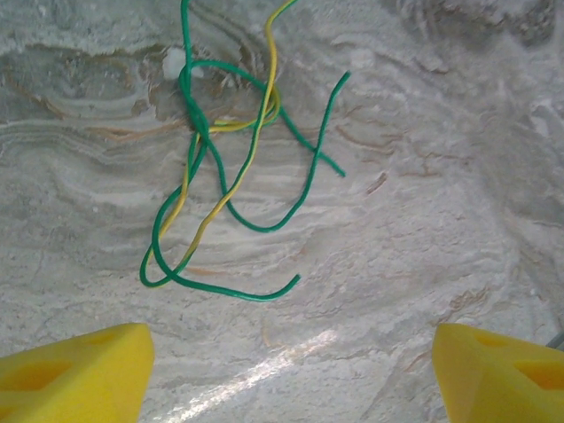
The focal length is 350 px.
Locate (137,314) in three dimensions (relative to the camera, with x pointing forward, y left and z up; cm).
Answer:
(17.0, 7.1, -5.0)

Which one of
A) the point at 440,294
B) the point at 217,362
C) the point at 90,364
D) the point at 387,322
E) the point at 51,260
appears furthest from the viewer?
the point at 440,294

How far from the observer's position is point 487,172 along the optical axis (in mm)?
305

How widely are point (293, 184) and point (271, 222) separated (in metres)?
0.028

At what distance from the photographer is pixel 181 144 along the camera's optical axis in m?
0.187

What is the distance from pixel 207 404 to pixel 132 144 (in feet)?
0.457

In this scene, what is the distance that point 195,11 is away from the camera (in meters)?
0.198

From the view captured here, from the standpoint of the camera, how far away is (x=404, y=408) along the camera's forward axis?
239mm

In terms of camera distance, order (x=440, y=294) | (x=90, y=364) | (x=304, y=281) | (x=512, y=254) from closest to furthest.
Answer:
(x=90, y=364) → (x=304, y=281) → (x=440, y=294) → (x=512, y=254)

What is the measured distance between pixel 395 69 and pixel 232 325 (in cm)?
21.9

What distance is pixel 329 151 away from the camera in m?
0.230

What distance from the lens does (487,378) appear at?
0.069 m

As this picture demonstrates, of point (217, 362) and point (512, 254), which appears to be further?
point (512, 254)

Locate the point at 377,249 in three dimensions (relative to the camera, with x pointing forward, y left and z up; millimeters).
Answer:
(241, -66, -27)

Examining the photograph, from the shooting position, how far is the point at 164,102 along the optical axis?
7.30 inches

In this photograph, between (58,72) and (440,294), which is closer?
(58,72)

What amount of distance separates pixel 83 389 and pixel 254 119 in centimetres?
16.9

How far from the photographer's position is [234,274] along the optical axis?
0.194 m

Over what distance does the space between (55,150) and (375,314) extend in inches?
8.21

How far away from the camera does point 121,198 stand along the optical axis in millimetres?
172

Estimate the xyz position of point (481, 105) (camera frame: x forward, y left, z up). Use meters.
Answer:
(0.312, -0.182, 0.097)

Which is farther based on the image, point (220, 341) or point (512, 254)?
point (512, 254)
